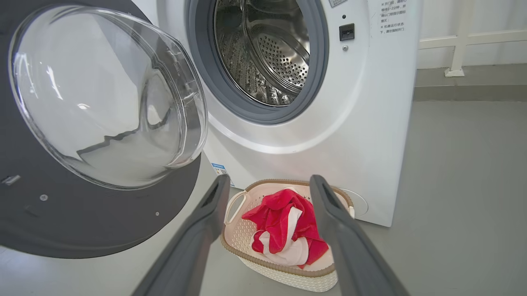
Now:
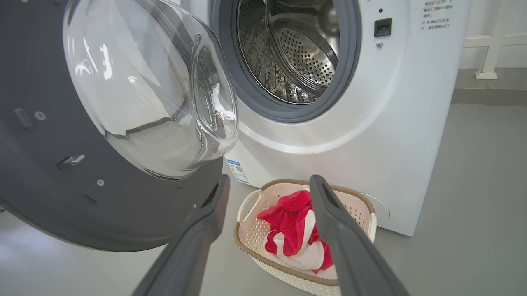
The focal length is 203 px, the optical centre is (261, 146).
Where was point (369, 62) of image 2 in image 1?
[337, 64]
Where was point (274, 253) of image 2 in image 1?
[261, 252]
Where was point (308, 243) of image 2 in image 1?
[293, 239]
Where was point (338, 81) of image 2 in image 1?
[310, 84]
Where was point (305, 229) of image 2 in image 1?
[289, 226]
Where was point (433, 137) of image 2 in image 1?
[399, 132]
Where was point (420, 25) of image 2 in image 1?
[378, 29]
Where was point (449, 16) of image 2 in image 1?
[403, 20]
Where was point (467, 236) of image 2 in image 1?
[440, 223]
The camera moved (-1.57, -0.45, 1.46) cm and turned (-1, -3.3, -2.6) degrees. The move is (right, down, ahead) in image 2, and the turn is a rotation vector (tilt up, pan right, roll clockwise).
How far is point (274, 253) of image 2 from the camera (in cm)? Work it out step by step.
Same point in image 1: (261, 252)
Lens distortion: small
With the camera's turn undone = (261, 252) rotated by (1, 3.3, 2.6) degrees = (268, 248)
Disparity in x = 268 - 274 = -6 px, too small to triangulate
Estimated depth ≈ 46.7 cm
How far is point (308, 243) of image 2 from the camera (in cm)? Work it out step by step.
Same point in image 1: (293, 239)
Lens distortion: small
With the camera's turn undone = (293, 239) rotated by (1, 3.3, 2.6) degrees = (301, 237)
Disparity in x = 301 - 308 = -7 px, too small to triangulate
Estimated depth ≈ 44.0 cm
